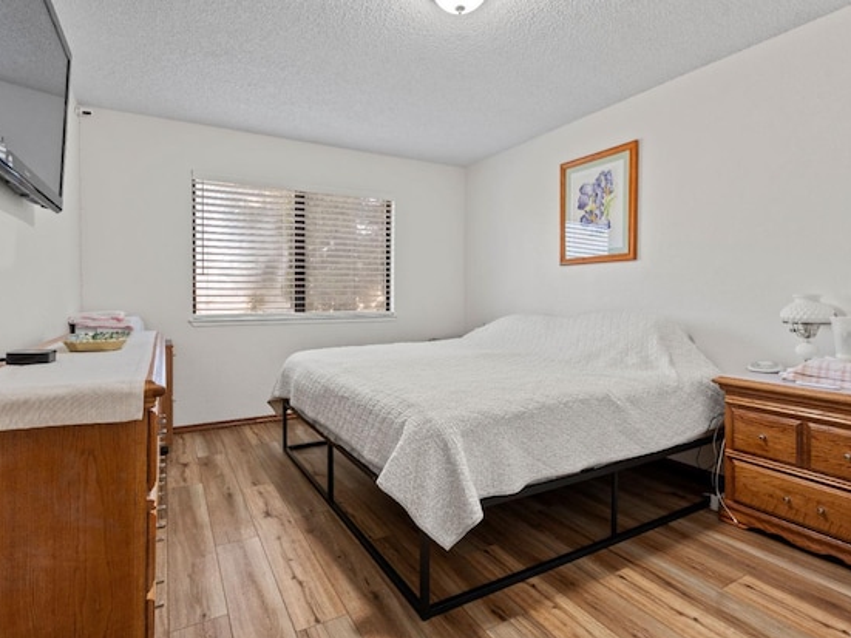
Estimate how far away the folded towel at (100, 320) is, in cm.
265.8
